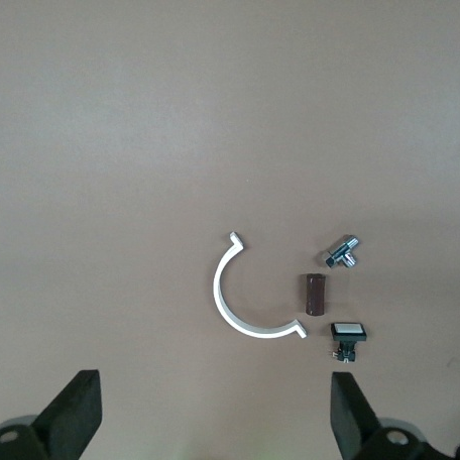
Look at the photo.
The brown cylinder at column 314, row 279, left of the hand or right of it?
right

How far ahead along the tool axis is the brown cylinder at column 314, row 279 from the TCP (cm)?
43.1cm

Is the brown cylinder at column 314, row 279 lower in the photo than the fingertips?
no

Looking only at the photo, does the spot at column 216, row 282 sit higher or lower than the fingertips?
higher

